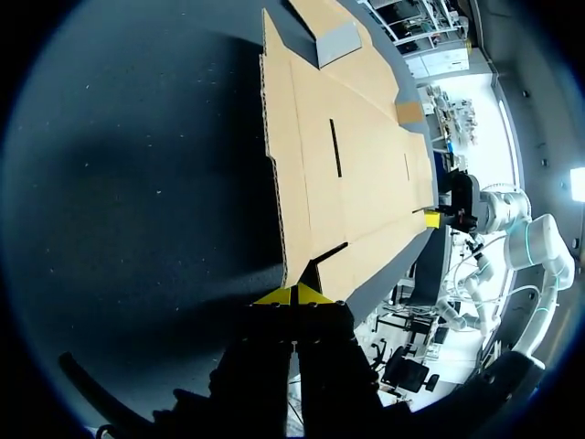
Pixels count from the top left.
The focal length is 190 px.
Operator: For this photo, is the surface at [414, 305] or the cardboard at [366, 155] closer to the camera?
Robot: the cardboard at [366, 155]
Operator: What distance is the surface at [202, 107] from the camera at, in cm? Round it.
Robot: Around 7cm.
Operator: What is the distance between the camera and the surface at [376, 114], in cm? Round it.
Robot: Roughly 19cm.
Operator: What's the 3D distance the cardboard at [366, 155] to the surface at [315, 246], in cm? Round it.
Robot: That's roughly 10cm.
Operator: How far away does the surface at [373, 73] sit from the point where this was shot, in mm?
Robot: I'd say 197mm.
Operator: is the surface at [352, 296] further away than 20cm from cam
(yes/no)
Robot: No
